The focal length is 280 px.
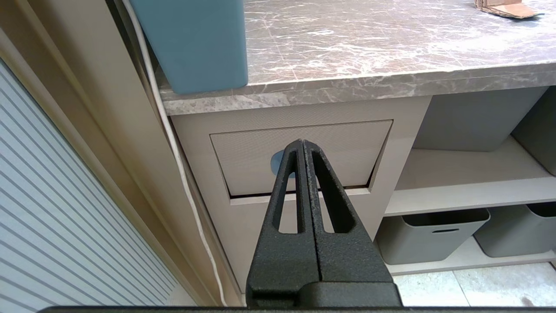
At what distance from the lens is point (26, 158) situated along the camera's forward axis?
0.934 feet

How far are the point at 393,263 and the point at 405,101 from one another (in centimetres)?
76.1

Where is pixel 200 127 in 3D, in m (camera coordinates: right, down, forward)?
(-0.121, -0.051, 0.445)

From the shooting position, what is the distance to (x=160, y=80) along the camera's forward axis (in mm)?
361

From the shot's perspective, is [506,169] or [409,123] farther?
[506,169]

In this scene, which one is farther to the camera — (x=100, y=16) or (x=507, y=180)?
(x=507, y=180)

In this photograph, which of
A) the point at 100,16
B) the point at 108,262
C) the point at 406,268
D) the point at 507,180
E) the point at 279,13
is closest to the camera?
the point at 100,16

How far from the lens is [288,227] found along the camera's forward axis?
2.210 feet

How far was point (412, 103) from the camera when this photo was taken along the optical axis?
44.1 centimetres

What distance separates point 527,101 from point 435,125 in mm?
200

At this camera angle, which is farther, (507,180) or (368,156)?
(507,180)

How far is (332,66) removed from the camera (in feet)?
1.243

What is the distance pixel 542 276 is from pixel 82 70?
4.785ft

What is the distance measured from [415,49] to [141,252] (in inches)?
21.95

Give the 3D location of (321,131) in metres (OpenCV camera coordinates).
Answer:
(0.072, -0.049, 0.476)

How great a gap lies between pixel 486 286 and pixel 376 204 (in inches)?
28.45

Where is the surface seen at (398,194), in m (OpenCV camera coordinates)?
(0.317, 0.089, 0.744)

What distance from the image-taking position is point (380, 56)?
39.3 centimetres

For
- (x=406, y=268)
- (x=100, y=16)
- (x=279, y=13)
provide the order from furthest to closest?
(x=406, y=268) > (x=279, y=13) > (x=100, y=16)

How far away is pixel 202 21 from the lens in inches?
11.17

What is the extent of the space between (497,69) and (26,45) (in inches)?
20.88

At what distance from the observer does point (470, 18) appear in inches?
18.69

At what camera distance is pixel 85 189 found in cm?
36.5
